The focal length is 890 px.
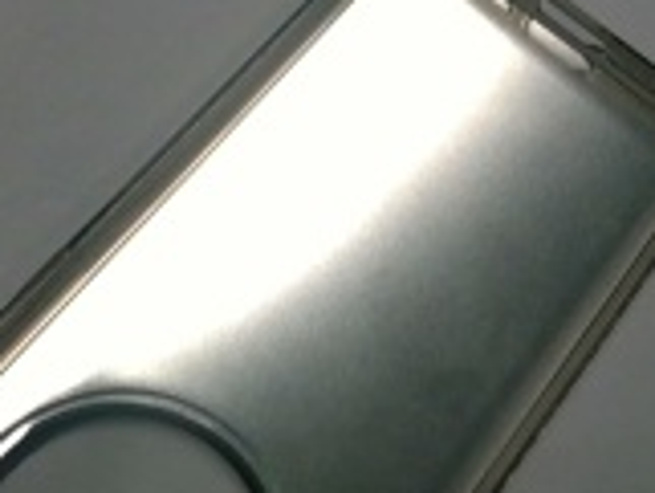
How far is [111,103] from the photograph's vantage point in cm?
16.1

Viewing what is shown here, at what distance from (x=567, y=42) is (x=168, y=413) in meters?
0.104

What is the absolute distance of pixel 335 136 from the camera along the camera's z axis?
16.4 cm

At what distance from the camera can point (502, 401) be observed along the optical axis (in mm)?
155

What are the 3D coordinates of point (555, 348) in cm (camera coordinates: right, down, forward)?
(4.1, 1.8, 15.8)

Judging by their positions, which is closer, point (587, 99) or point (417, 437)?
point (417, 437)

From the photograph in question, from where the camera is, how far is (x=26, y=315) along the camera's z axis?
150 mm

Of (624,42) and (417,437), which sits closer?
(417,437)

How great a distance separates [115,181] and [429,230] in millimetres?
57

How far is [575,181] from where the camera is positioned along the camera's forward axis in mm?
167

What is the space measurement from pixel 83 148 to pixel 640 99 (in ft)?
0.351

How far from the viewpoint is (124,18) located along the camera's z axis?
166 millimetres

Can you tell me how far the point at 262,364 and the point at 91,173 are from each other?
0.150 ft

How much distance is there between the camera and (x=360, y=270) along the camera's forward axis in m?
0.158

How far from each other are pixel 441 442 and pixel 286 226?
4.6cm

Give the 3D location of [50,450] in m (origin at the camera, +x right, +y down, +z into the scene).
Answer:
(-0.045, 0.033, 0.145)

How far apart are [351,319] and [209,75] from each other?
0.173 feet

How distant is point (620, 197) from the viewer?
0.167m

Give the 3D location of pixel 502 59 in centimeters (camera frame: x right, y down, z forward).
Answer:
(3.4, -3.7, 17.2)

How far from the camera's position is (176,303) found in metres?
0.153
